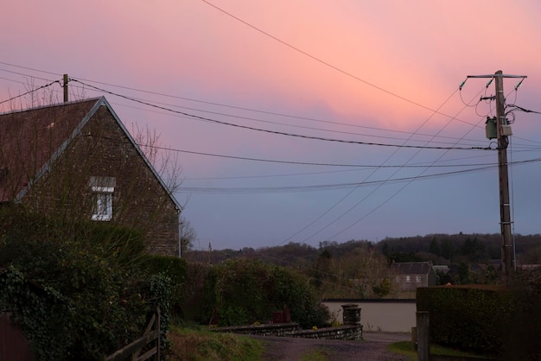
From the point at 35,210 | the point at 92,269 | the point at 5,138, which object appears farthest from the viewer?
the point at 5,138

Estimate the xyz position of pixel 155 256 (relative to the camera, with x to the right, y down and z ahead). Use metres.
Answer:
(-3.99, 2.66, 25.48)

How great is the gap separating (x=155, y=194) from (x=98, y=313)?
12177mm

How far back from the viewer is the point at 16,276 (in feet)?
38.0

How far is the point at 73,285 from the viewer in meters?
12.3

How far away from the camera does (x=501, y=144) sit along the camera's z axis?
82.8 feet

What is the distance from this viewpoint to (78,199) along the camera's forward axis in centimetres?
1623

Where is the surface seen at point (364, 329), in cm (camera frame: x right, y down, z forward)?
(470, 747, 3669)

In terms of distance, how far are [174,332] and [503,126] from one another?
1371 centimetres

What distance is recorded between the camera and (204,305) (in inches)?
1118

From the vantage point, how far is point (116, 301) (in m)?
13.1

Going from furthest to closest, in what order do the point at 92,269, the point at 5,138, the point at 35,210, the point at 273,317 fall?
the point at 273,317 → the point at 5,138 → the point at 35,210 → the point at 92,269

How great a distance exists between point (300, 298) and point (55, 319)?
18.6 m

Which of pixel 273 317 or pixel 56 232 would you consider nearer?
pixel 56 232

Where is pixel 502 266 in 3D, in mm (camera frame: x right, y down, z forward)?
(7794, 2888, 24578)

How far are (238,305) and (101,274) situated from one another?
53.2 feet

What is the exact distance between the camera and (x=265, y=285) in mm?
29531

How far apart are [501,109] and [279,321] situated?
454 inches

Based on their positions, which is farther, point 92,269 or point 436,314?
point 436,314

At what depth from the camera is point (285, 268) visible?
99.7 ft

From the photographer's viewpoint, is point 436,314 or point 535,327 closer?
point 535,327

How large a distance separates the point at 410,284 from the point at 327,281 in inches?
723

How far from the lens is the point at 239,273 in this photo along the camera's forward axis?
95.3ft
